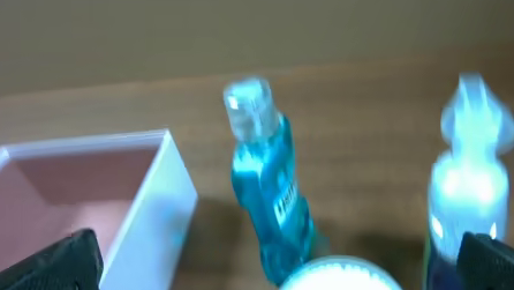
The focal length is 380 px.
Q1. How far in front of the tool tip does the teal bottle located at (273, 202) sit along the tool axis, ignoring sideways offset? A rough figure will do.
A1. 14 cm

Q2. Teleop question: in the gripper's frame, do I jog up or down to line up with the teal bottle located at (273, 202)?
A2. down

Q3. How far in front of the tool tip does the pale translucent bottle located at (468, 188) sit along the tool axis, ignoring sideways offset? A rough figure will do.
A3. 9 cm

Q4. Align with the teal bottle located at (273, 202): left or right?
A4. left

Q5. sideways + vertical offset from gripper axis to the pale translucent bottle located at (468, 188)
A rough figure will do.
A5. right 9 cm, down 5 cm

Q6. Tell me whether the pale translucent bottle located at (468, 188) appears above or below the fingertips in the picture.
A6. above

